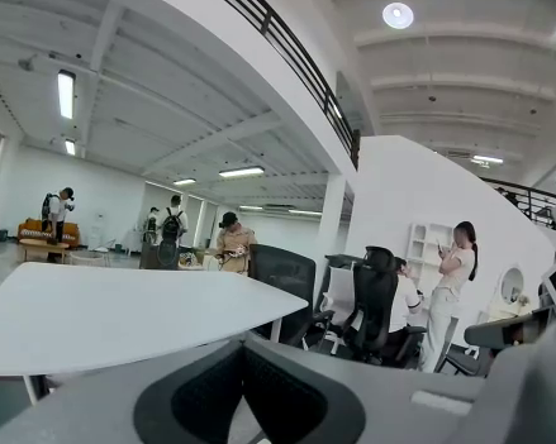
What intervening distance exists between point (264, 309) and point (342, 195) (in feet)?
9.783

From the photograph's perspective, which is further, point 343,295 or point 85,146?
point 85,146

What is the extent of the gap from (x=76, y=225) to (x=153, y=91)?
439.9 cm

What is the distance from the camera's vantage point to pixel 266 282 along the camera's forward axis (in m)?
1.191

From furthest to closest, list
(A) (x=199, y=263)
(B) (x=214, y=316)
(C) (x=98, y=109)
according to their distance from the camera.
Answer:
(A) (x=199, y=263) → (C) (x=98, y=109) → (B) (x=214, y=316)

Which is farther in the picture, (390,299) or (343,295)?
(343,295)

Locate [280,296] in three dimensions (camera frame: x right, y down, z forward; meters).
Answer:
(0.021, 0.389, 0.958)

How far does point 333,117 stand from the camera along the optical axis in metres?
3.351

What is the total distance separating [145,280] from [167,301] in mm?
240

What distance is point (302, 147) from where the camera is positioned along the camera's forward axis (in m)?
3.162

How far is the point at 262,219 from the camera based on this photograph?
20.564ft

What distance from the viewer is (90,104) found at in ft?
5.813

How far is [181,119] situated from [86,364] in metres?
3.260

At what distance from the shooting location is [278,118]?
7.398 feet

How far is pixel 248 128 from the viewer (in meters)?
2.530

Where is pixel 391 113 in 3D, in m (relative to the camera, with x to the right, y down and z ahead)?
(3.904, -3.682, 5.851)

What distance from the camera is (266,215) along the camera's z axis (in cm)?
620.2

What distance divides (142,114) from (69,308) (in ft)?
10.713

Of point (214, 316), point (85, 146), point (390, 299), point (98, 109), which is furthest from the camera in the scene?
point (85, 146)

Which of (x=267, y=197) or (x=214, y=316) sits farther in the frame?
(x=267, y=197)

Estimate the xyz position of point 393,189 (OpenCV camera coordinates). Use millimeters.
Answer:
(2230, -664, 3569)

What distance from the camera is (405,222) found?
3.270m

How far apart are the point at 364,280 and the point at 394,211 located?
2.505 metres
